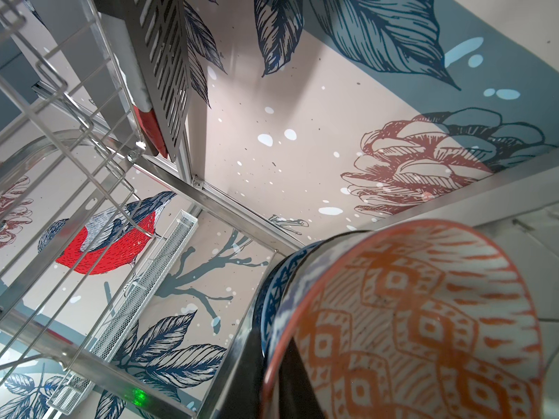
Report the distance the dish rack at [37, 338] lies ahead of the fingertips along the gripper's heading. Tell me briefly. 0.058 m.
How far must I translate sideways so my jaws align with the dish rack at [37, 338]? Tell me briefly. Probably 0.176 m left.
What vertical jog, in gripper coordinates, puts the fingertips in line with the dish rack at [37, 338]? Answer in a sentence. You'd move 0.077 m down.
